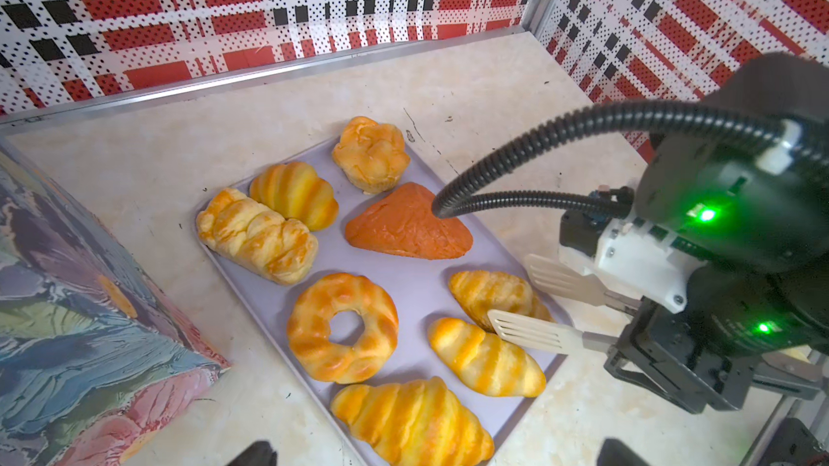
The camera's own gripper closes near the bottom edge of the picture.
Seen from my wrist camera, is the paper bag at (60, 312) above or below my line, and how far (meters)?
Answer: up: 0.010
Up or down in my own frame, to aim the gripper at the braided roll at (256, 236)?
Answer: down
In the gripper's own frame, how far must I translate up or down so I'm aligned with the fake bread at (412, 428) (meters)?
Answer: down: 0.147
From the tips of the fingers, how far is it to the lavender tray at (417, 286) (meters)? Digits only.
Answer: 0.288
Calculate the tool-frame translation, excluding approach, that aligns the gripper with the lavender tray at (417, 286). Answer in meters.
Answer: left: 0.017, down: 0.097
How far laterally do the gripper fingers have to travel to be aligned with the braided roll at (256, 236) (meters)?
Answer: left: 0.166
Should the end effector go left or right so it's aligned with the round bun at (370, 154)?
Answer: left
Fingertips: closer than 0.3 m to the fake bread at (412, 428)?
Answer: yes
